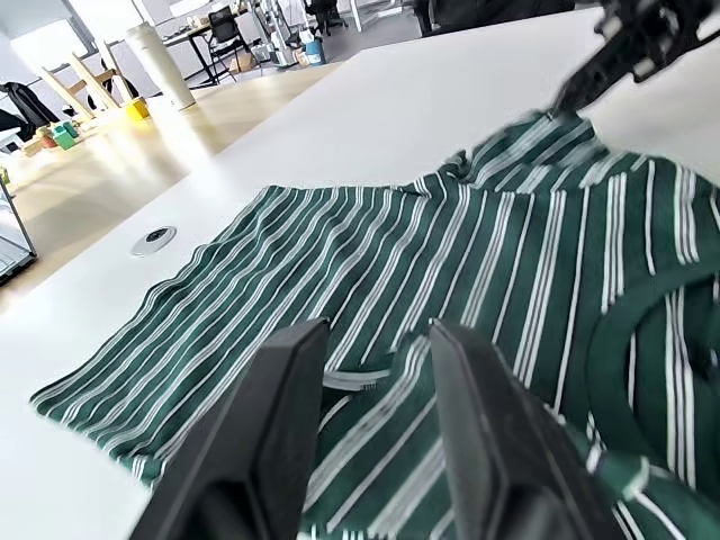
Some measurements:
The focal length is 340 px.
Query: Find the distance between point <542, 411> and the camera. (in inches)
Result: 2.5
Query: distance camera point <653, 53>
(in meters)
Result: 0.228
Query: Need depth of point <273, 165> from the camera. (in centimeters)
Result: 43.7
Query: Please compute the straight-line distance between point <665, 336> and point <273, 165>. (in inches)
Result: 16.7
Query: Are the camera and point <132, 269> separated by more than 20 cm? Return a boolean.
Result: True
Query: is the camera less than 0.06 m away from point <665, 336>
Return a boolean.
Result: False
